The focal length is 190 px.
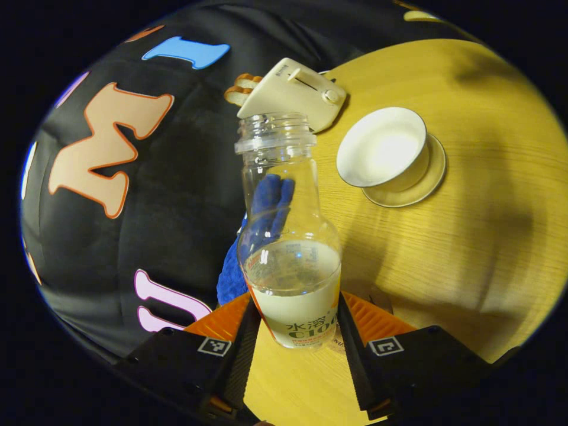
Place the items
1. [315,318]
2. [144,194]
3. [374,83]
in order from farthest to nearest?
[144,194], [374,83], [315,318]

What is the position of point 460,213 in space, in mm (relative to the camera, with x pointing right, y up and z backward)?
(138, 0, -101)

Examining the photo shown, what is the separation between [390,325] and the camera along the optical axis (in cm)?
7.5

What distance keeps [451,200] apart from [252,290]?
0.168 m

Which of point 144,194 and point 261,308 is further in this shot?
point 144,194

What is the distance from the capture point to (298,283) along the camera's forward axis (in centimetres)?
8.7

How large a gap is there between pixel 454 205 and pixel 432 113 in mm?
136

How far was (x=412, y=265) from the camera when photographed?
0.404 feet

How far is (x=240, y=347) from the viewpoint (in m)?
0.070

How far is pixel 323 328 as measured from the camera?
4.08 inches

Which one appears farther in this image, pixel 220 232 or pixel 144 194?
pixel 220 232

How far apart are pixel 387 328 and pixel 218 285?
38.2 cm

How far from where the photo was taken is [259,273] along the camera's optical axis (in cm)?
9.1

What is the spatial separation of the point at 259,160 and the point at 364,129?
13.6cm

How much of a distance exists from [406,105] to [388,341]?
0.287 m

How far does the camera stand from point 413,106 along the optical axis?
0.166 m

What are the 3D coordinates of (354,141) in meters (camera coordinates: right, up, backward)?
(0.068, 0.081, -0.164)

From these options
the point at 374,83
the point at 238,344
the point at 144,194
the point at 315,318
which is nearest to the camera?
the point at 238,344

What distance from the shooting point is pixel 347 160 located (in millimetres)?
158

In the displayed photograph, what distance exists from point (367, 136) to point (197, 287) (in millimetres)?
557

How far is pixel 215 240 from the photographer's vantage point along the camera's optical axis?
1.566 ft

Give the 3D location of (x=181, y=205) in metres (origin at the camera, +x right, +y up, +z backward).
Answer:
(-0.253, 0.021, -0.417)

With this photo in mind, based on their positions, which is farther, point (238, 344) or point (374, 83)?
point (374, 83)
